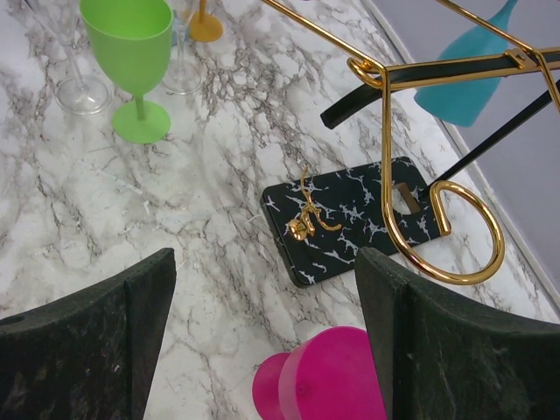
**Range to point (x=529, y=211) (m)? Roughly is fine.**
Point (x=529, y=211) sits about 0.56 meters away.

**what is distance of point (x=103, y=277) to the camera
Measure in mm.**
About 374 millimeters.

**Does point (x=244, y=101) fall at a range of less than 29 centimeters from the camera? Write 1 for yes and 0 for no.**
0

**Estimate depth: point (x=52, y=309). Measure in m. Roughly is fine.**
Roughly 0.08 meters.

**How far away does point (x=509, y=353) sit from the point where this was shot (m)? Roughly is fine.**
It's 0.05 meters away.

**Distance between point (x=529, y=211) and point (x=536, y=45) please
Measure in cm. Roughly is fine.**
The distance is about 26 centimeters.

